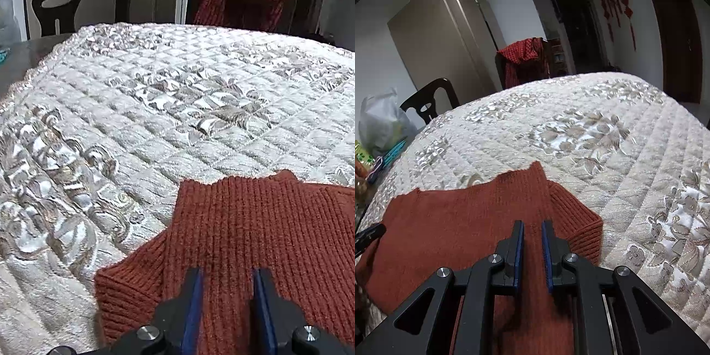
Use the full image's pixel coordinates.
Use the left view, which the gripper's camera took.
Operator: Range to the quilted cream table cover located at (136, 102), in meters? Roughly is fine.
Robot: 0.29 m
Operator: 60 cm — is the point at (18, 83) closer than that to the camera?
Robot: Yes
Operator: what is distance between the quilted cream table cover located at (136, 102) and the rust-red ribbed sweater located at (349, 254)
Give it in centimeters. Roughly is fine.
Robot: 24 cm
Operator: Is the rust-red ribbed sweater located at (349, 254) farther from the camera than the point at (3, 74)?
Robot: No
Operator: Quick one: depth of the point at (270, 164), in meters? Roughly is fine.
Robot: 0.22 m
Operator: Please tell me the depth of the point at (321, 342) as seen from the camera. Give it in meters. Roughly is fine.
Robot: 0.06 m
